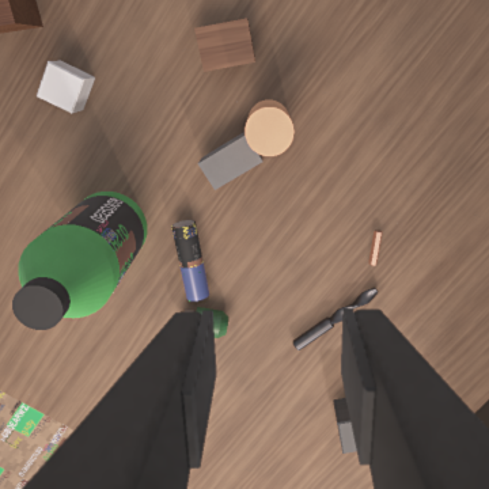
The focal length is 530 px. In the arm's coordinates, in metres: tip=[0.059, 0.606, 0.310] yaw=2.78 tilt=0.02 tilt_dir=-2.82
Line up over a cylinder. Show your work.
Cylinder: pixel (269, 128)
Going straight down, the gripper lands at: (269, 134)
Offset right in the image ≈ 0.000 m
Offset up in the image ≈ 0.005 m
Image right, in the arm's axes = (cos(yaw), sin(yaw)) = (cos(2.78), sin(2.78)) = (-0.935, 0.354)
Image up, in the arm's axes = (-sin(yaw), cos(yaw)) = (-0.354, -0.935)
Move = offset right × image right + offset up × image up = 0.000 × (-0.935, 0.354) + 0.005 × (-0.354, -0.935) = (-0.002, -0.005) m
New position = tip + move = (0.059, 0.606) + (-0.002, -0.005) = (0.057, 0.601) m
Length of the move = √((-0.002)² + (-0.005)²) = 0.005 m
Already lined up (within 0.02 m)? 0.005 < 0.02, so yes
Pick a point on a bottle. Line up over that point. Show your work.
Bottle: pixel (79, 260)
Going straight down, the gripper lands at: (269, 134)
Offset right in the image ≈ -0.126 m
Offset up in the image ≈ -0.070 m
Image right, in the arm's axes = (cos(yaw), sin(yaw)) = (cos(2.78), sin(2.78)) = (-0.935, 0.354)
Image up, in the arm's axes = (-sin(yaw), cos(yaw)) = (-0.354, -0.935)
Move = offset right × image right + offset up × image up = -0.126 × (-0.935, 0.354) + (-0.070) × (-0.354, -0.935) = (0.143, 0.021) m
New position = tip + move = (0.059, 0.606) + (0.143, 0.021) = (0.202, 0.627) m
Length of the move = √(0.143² + 0.021²) = 0.145 m
Already lined up (within 0.02 m)? 0.145 ≥ 0.02, so no
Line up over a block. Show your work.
Block: pixel (230, 160)
Going straight down, the gripper lands at: (269, 134)
Offset right in the image ≈ -0.032 m
Offset up in the image ≈ -0.025 m
Image right, in the arm's axes = (cos(yaw), sin(yaw)) = (cos(2.78), sin(2.78)) = (-0.935, 0.354)
Image up, in the arm's axes = (-sin(yaw), cos(yaw)) = (-0.354, -0.935)
Move = offset right × image right + offset up × image up = -0.032 × (-0.935, 0.354) + (-0.025) × (-0.354, -0.935) = (0.039, 0.012) m
New position = tip + move = (0.059, 0.606) + (0.039, 0.012) = (0.098, 0.618) m
Length of the move = √(0.039² + 0.012²) = 0.041 m
Already lined up (within 0.02 m)? 0.041 ≥ 0.02, so no
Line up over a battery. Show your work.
Battery: pixel (190, 260)
Going straight down, the gripper lands at: (269, 134)
Offset right in the image ≈ -0.071 m
Offset up in the image ≈ -0.112 m
Image right, in the arm's axes = (cos(yaw), sin(yaw)) = (cos(2.78), sin(2.78)) = (-0.935, 0.354)
Image up, in the arm's axes = (-sin(yaw), cos(yaw)) = (-0.354, -0.935)
Move = offset right × image right + offset up × image up = -0.071 × (-0.935, 0.354) + (-0.112) × (-0.354, -0.935) = (0.106, 0.080) m
New position = tip + move = (0.059, 0.606) + (0.106, 0.080) = (0.165, 0.686) m
Length of the move = √(0.106² + 0.080²) = 0.133 m
Already lined up (within 0.02 m)? 0.133 ≥ 0.02, so no
